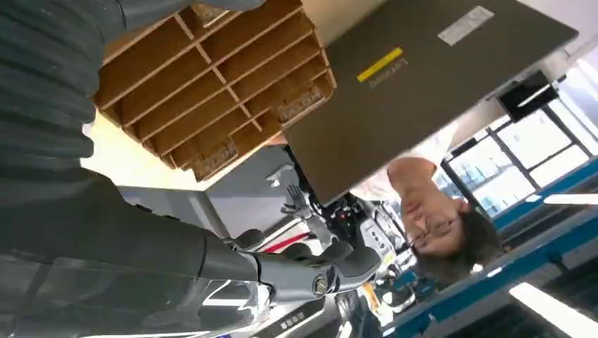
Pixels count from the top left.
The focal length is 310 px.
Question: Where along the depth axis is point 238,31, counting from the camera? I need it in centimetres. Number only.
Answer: 28

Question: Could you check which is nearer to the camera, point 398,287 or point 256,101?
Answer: point 256,101

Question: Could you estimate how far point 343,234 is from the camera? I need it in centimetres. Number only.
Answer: 219

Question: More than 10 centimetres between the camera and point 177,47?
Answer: Yes.

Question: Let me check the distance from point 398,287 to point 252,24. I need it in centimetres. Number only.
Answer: 226

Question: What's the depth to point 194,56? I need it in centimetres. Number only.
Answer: 28

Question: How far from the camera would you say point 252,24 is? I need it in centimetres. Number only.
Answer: 28

